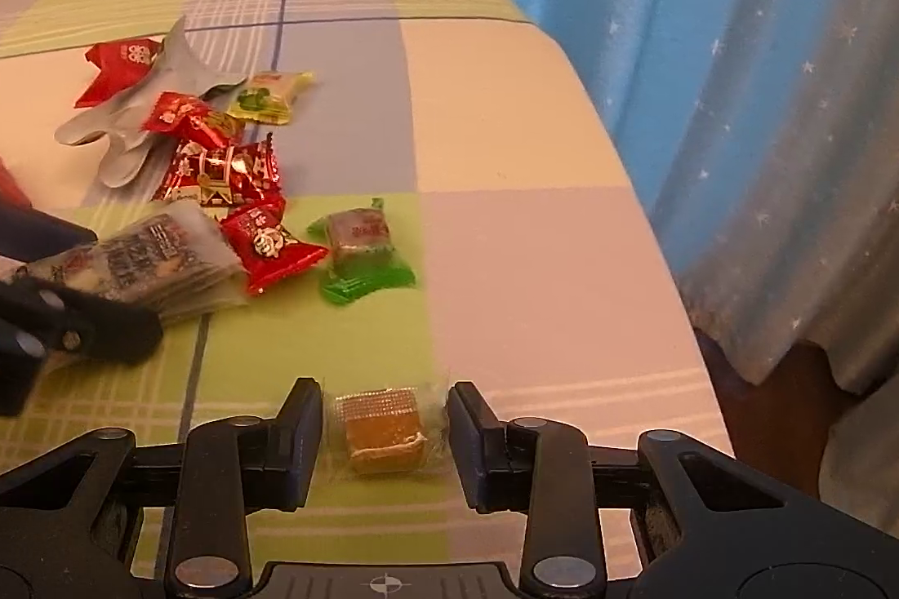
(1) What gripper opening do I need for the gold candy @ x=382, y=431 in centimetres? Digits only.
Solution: 2.2
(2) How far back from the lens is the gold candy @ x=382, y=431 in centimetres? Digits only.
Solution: 16.1
